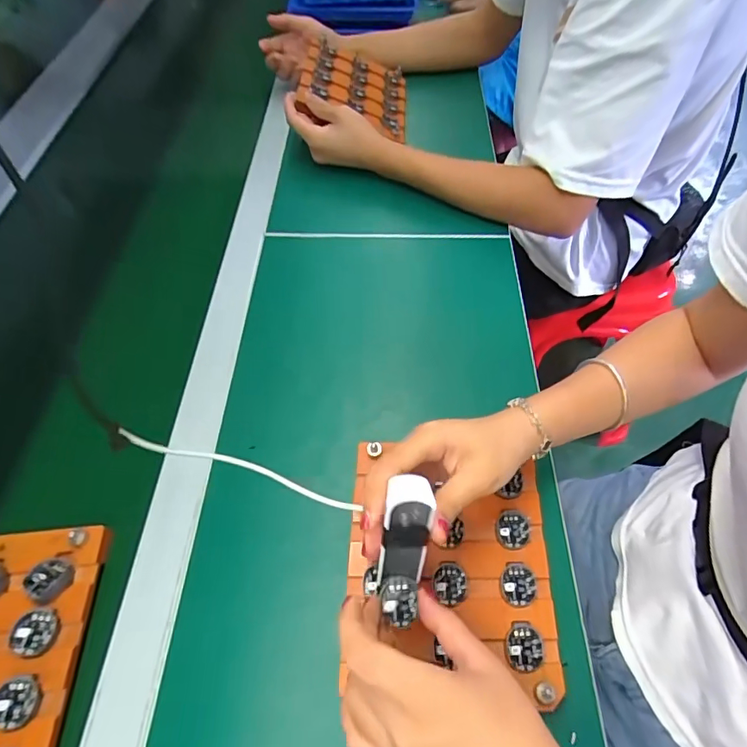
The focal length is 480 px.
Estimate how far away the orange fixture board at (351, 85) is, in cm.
71.3
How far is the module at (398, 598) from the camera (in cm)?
30.1
